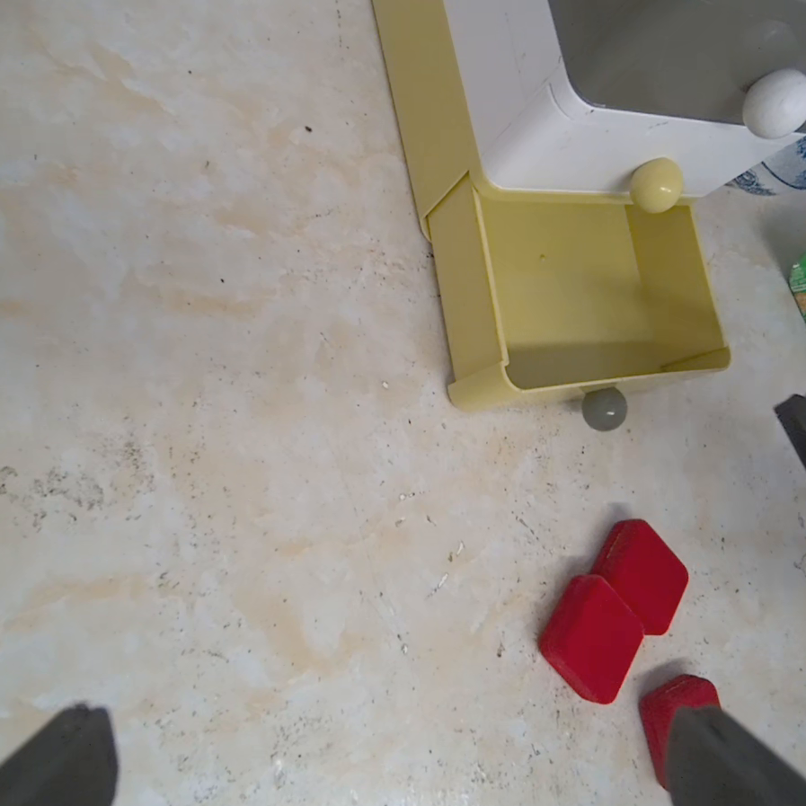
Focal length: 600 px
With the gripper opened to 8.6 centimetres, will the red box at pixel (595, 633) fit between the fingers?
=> yep
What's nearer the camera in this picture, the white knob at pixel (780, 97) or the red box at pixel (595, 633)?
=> the white knob
